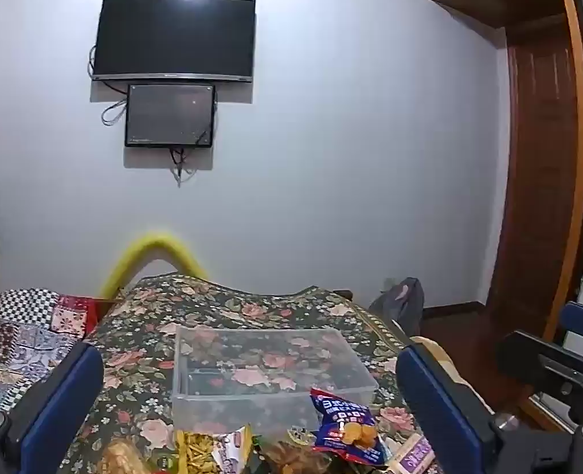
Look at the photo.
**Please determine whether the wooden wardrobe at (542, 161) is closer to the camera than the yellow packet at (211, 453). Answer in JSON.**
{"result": false}

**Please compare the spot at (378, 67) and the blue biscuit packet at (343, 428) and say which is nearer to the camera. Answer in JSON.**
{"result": "blue biscuit packet at (343, 428)"}

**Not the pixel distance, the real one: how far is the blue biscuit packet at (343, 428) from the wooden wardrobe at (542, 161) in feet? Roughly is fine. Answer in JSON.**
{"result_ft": 7}

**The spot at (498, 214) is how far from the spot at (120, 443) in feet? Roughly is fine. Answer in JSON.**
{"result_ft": 8}

